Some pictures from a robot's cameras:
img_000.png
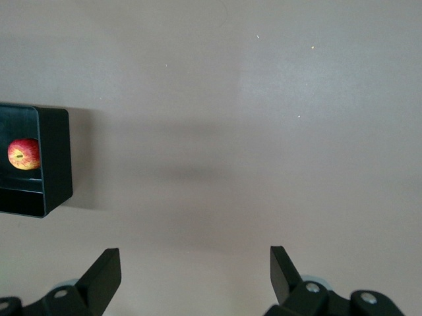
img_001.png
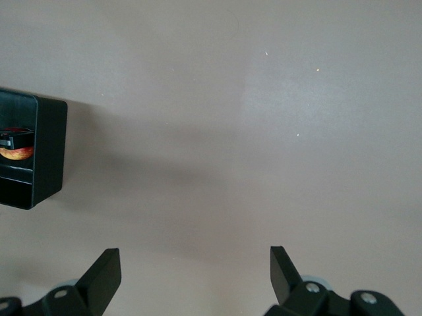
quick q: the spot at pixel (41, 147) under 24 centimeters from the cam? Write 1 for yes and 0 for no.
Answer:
0
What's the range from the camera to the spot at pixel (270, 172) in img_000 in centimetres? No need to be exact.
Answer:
56 centimeters.
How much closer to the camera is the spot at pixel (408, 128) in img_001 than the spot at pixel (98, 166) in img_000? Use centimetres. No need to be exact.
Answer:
11 centimeters.
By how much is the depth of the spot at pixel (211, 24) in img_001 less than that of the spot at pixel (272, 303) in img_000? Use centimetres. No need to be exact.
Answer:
11 centimeters.
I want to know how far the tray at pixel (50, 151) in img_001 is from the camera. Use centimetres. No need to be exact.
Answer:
55 centimeters.
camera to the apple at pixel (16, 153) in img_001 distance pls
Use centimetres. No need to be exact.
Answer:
55 centimeters.
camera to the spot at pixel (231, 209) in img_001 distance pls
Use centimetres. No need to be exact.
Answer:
58 centimeters.
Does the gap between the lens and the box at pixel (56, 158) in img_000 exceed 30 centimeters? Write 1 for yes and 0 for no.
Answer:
1
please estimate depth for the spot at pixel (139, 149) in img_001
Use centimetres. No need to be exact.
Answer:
59 centimeters.
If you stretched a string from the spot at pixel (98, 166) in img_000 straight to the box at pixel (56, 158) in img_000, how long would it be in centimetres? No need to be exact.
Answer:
9 centimeters.
